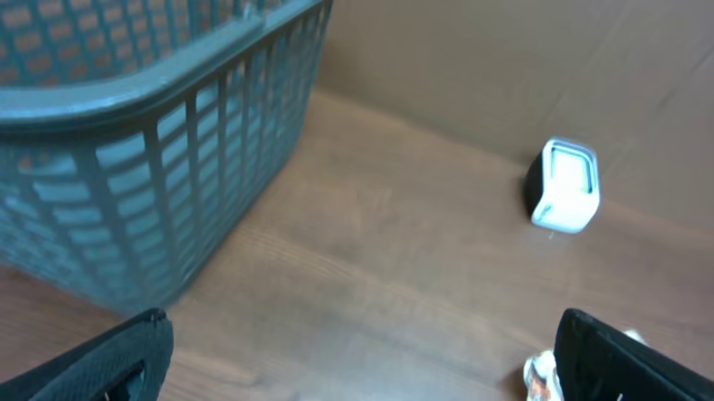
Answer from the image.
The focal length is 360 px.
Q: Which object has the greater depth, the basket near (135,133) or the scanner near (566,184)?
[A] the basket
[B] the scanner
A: B
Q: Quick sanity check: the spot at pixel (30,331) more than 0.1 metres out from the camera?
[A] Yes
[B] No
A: A
